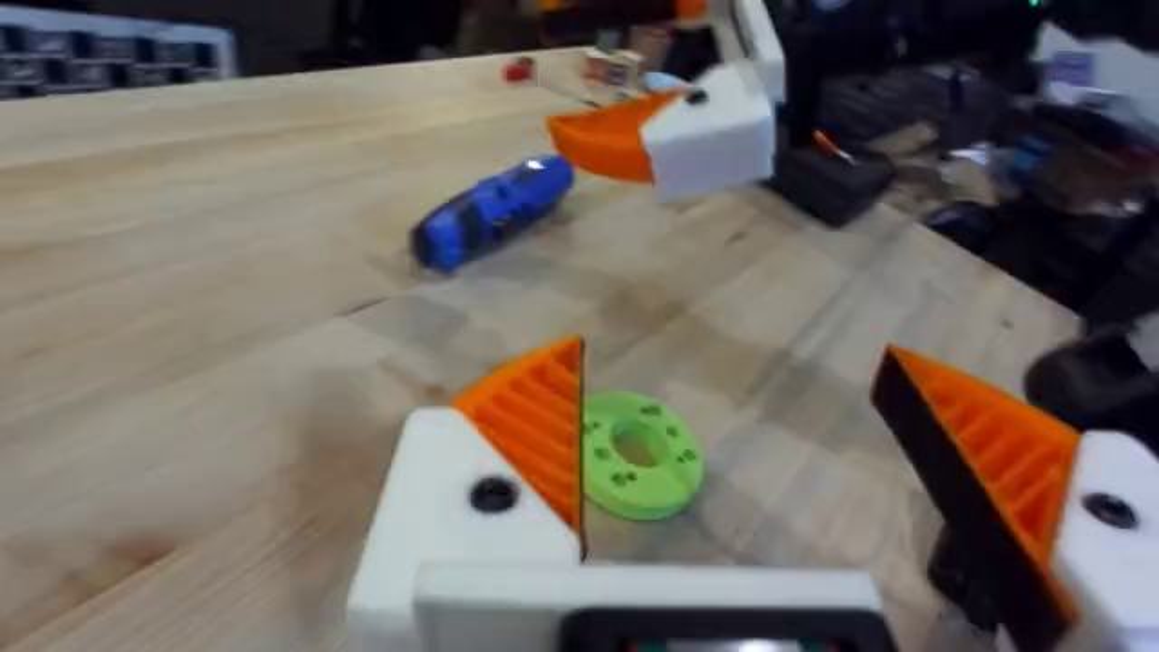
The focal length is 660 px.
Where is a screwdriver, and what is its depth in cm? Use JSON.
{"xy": [493, 207], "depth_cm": 51.6}
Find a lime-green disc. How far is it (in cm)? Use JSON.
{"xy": [632, 451], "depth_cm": 41.2}
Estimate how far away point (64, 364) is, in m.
0.35
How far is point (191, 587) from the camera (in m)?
0.29
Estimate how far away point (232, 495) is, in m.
0.32
